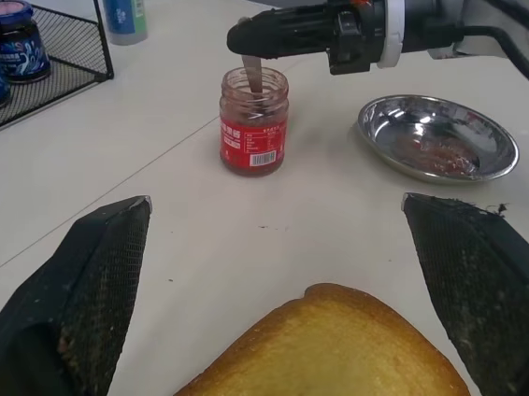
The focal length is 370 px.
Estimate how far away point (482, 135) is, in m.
0.34
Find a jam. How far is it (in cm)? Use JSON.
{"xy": [253, 134], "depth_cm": 28.9}
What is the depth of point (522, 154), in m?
0.35
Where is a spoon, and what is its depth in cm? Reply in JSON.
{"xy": [253, 75], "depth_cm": 28.6}
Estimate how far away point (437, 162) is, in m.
0.33
